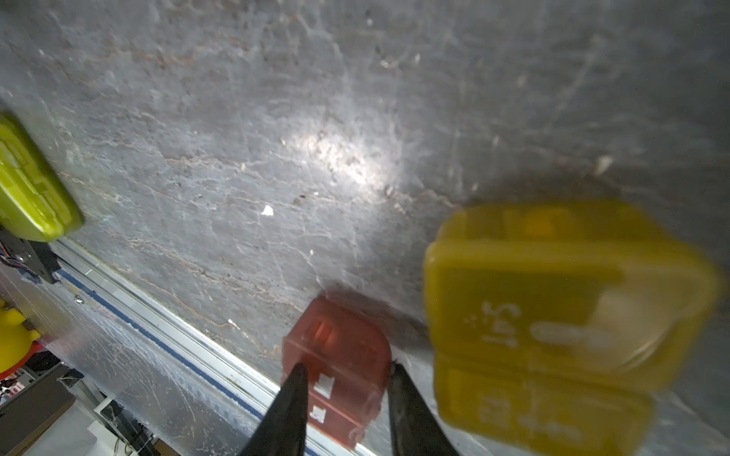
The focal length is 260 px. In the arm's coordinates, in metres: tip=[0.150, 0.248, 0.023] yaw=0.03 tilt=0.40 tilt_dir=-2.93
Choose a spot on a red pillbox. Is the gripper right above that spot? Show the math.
Red pillbox: pixel (339, 354)
Spot straight below the gripper: (353, 374)
Error right in the image ~ -0.006 m
Error up in the image ~ 0.006 m
Image right, in the arm's axes = (cos(yaw), sin(yaw)) = (cos(0.03), sin(0.03)) = (1.000, 0.030)
Image up, in the arm's axes = (-sin(yaw), cos(yaw)) = (-0.030, 1.000)
Move = error right * image right + error up * image up = -0.006 * (1.000, 0.030) + 0.006 * (-0.030, 1.000) = (-0.006, 0.006) m
New position = tip + move = (0.150, 0.248) + (-0.006, 0.006) = (0.144, 0.254) m
Distance to move = sqrt((-0.006)**2 + 0.006**2) = 0.008 m
Lined up (within 0.02 m)? 0.008 < 0.02, so yes
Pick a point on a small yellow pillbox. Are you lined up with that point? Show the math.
Small yellow pillbox: pixel (553, 324)
Spot straight below the gripper: (353, 374)
Error right in the image ~ 0.043 m
Error up in the image ~ 0.055 m
Image right, in the arm's axes = (cos(yaw), sin(yaw)) = (cos(0.03), sin(0.03)) = (1.000, 0.030)
Image up, in the arm's axes = (-sin(yaw), cos(yaw)) = (-0.030, 1.000)
Move = error right * image right + error up * image up = 0.043 * (1.000, 0.030) + 0.055 * (-0.030, 1.000) = (0.041, 0.056) m
New position = tip + move = (0.150, 0.248) + (0.041, 0.056) = (0.191, 0.304) m
Distance to move = sqrt(0.041**2 + 0.056**2) = 0.069 m
Lined up (within 0.02 m)? 0.069 >= 0.02, so no
